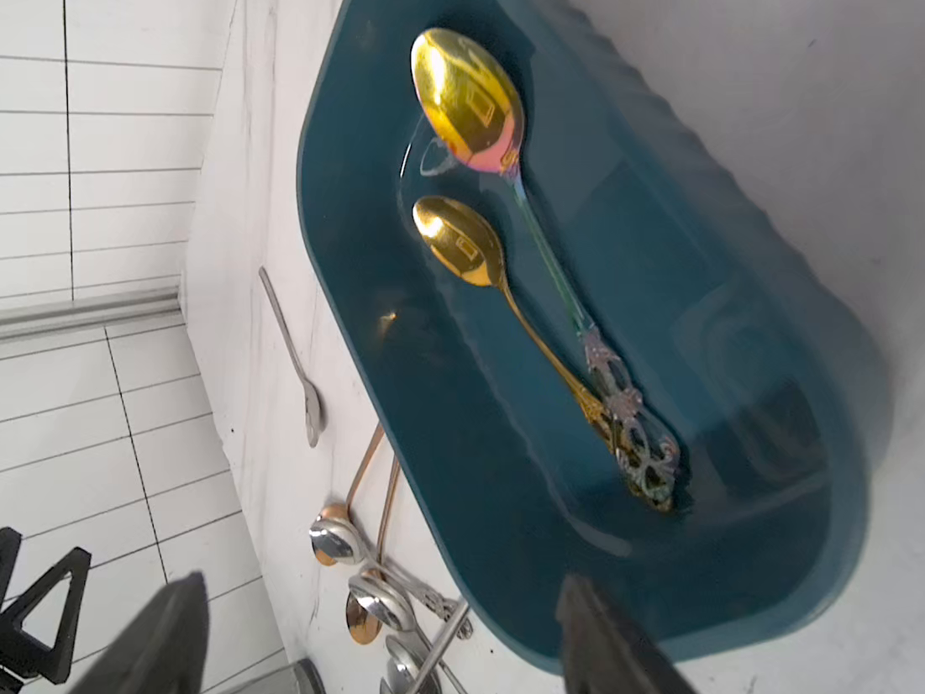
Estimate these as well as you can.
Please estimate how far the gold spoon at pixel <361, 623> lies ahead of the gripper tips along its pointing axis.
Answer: 20.7 cm
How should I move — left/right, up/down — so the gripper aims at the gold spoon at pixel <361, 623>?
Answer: left by 1.6 cm, then down by 30.3 cm
